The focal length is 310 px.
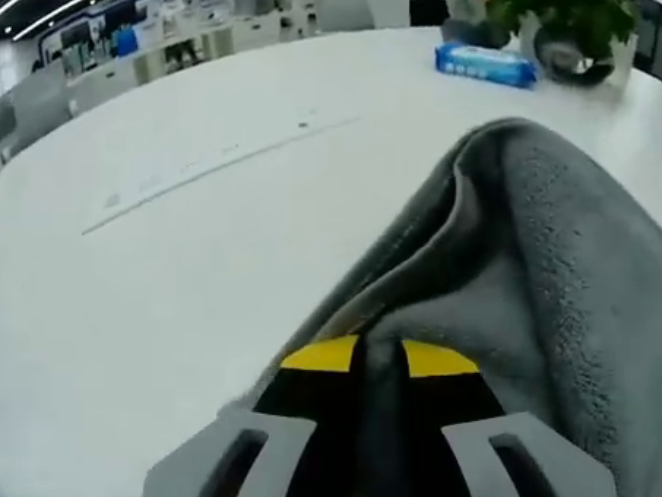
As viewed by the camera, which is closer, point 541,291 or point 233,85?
point 541,291

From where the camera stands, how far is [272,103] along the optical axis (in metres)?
0.348

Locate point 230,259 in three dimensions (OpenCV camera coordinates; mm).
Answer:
(-58, 7, 173)

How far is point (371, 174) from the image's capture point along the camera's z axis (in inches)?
8.59

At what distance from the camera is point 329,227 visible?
18.4 centimetres

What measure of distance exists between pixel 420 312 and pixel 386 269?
2.2 centimetres

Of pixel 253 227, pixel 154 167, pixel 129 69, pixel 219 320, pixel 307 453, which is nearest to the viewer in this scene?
pixel 307 453

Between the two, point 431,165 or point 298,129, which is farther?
point 298,129

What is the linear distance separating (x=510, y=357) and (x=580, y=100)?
1.597ft

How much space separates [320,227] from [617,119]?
47.4 cm

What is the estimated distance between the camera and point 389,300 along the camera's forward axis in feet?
0.382

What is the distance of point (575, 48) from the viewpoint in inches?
12.34

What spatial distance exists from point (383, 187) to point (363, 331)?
0.119 m

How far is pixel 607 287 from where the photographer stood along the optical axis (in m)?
0.076

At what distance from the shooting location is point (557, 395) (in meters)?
0.081

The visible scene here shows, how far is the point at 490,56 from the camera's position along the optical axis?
1.227 feet

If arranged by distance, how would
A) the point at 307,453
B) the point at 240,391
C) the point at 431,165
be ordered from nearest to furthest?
the point at 307,453
the point at 240,391
the point at 431,165

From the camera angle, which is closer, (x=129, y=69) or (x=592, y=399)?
(x=592, y=399)

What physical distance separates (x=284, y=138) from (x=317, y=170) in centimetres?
7.1

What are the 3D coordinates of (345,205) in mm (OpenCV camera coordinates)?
(9, -27, 196)

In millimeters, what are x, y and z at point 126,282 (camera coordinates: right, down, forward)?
(-131, 26, 166)

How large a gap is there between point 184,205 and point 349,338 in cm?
17.0

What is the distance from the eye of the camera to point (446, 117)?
0.280 metres
